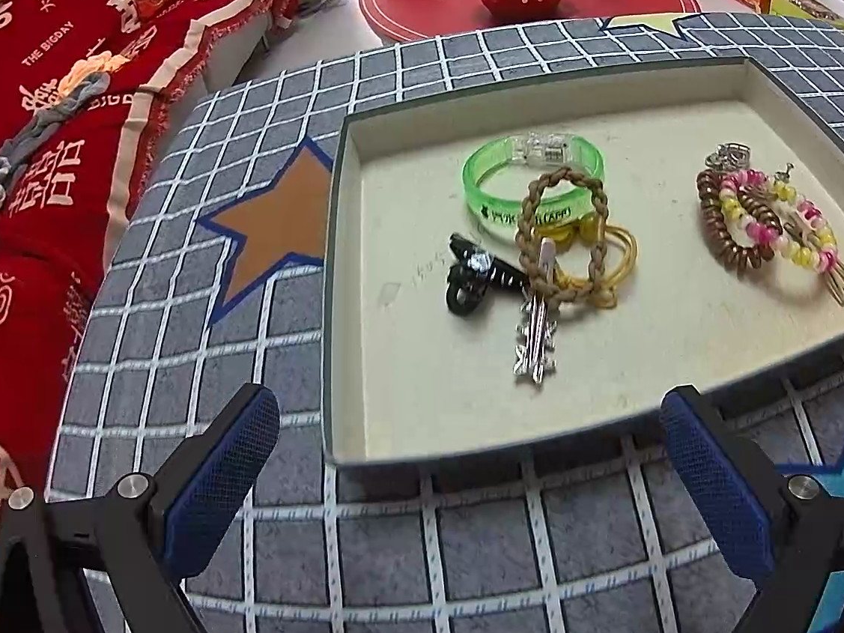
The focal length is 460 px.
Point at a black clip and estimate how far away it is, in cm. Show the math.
Pixel: (473, 268)
Edges: (458, 314), (492, 256)
Apparent size = sqrt((492 - 458)^2 + (314 - 256)^2) = 67 px
Actual size: about 3.0 cm
Distance = focal length * actual size / apparent size = 460 * 3.0 / 67 = 20.6 cm
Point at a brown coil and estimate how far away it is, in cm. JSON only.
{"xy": [732, 255], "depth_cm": 19.5}
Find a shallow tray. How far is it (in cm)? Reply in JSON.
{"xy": [416, 380], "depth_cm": 19.0}
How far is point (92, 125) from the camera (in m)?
0.745
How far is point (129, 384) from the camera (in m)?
0.207
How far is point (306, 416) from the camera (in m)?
0.186
